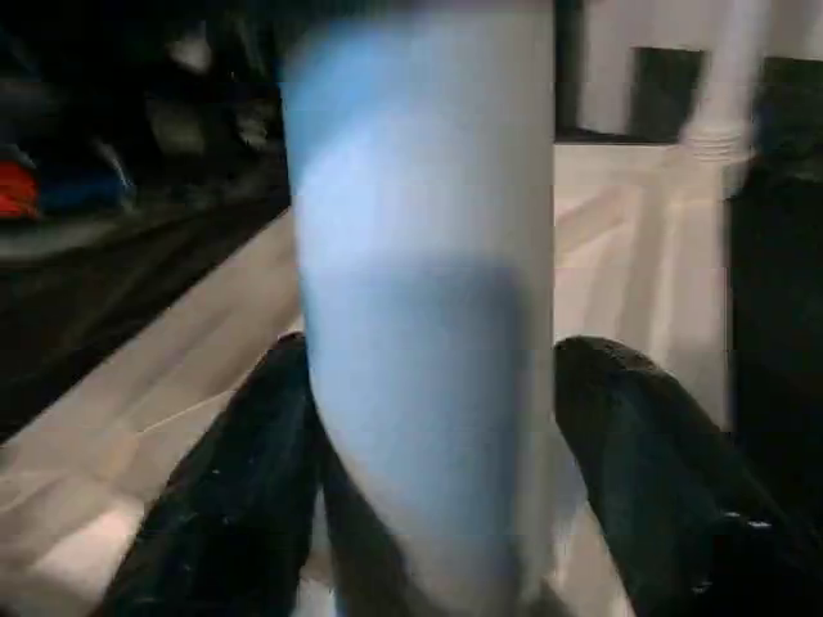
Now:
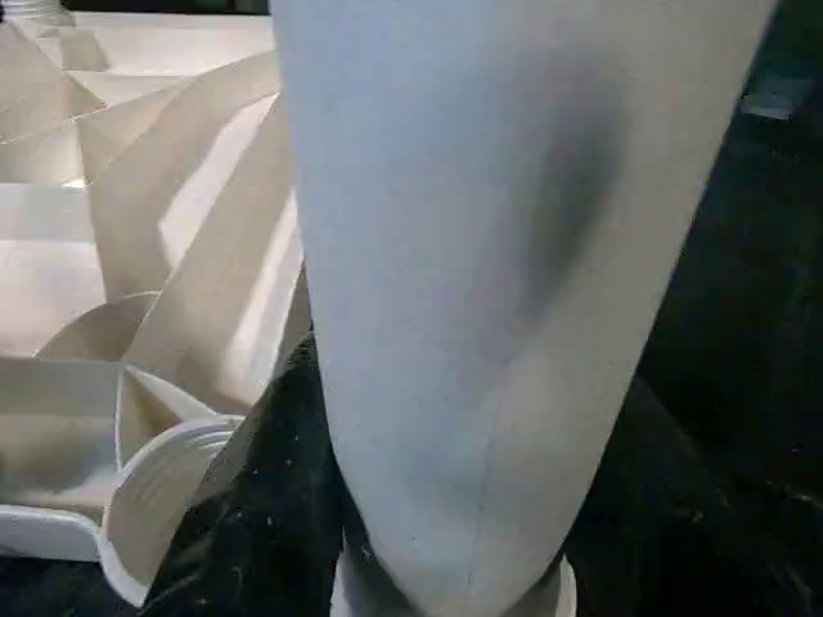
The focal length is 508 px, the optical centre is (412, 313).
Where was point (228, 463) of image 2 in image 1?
on the gripper
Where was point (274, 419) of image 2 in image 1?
on the gripper
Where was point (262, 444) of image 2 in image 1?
on the gripper
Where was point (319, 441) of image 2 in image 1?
on the gripper
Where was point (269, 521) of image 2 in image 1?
on the gripper
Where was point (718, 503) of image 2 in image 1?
on the gripper
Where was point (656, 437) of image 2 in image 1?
on the gripper
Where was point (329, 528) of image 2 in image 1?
on the gripper
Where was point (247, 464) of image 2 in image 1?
on the gripper
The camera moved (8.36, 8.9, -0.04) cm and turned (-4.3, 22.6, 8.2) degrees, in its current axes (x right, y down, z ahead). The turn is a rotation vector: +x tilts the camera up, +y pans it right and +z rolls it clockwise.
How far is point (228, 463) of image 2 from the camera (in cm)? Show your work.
Match in image 1: it moves with the camera, so can't triangulate
Depth by eye ≈ 6.4 cm
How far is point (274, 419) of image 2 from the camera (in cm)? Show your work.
Match in image 1: it moves with the camera, so can't triangulate
Depth by eye ≈ 6.9 cm
